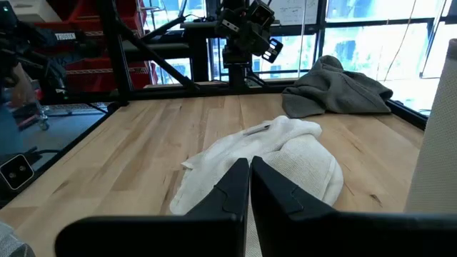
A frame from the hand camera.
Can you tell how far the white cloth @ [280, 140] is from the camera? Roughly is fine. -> Somewhere near 31 cm.
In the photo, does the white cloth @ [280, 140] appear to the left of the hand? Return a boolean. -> False
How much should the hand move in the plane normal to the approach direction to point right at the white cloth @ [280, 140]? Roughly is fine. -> You'd move 6 cm right and 7 cm down.
